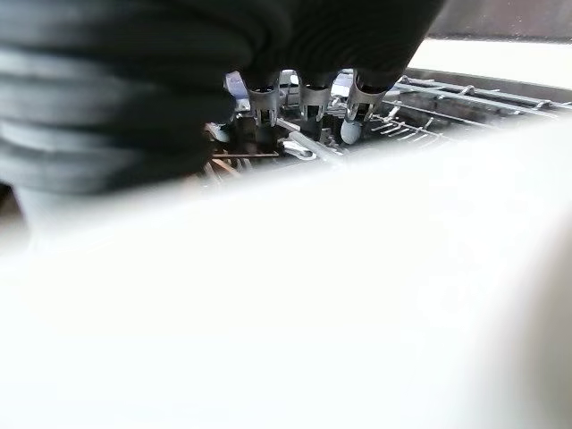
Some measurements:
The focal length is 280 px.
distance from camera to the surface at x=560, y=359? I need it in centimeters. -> 11.1 cm
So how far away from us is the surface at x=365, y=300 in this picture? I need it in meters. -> 0.124 m
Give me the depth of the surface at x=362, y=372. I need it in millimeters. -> 111 mm
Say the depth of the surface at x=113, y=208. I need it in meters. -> 0.089 m
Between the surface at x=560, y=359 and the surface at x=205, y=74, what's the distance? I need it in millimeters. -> 166 mm
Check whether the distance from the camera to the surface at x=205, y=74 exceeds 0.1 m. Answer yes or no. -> no
